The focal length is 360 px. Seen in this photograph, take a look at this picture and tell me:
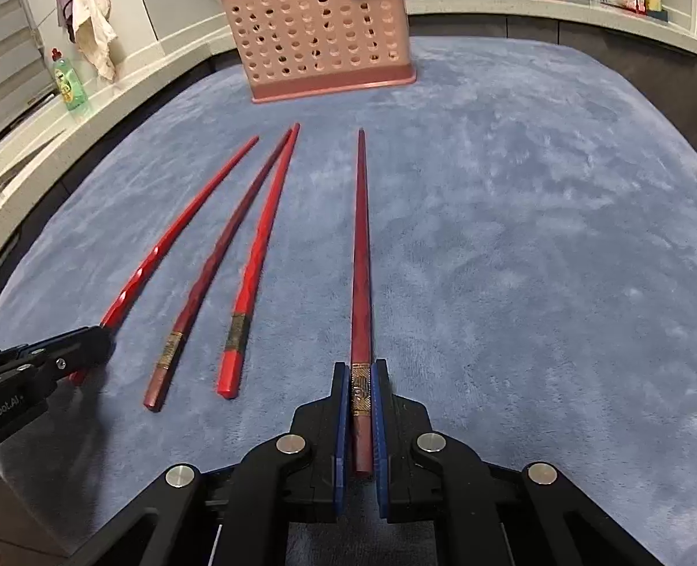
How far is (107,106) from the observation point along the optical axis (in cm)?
43.5

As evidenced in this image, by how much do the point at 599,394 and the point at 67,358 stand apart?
0.231 m

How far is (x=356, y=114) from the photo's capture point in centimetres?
28.3

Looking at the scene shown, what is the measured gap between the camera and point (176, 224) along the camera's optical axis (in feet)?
0.721

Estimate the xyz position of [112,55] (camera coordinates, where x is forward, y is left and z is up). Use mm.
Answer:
(671, 651, 622)

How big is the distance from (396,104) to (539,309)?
22.9 cm

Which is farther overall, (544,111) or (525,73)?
(525,73)

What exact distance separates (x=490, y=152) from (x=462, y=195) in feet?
0.176

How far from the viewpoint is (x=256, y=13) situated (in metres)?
0.275

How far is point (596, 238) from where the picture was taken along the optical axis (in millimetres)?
152

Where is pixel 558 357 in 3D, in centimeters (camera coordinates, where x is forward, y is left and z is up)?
(12.0, -8.1, -2.9)

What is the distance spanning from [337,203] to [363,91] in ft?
0.611

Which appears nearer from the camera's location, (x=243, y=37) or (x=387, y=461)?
(x=387, y=461)

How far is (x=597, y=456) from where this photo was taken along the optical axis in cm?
9.2

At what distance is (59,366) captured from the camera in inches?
4.94

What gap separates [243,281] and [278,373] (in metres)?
0.054

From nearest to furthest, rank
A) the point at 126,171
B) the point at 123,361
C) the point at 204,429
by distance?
the point at 204,429
the point at 123,361
the point at 126,171

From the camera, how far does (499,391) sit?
118mm

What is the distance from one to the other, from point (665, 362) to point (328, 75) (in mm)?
364

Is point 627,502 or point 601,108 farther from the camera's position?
point 601,108

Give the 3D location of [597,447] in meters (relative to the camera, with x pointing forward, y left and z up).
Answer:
(0.094, -0.087, -0.058)

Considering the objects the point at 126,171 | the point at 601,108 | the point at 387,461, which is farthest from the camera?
the point at 126,171

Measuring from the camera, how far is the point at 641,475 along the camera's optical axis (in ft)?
0.266
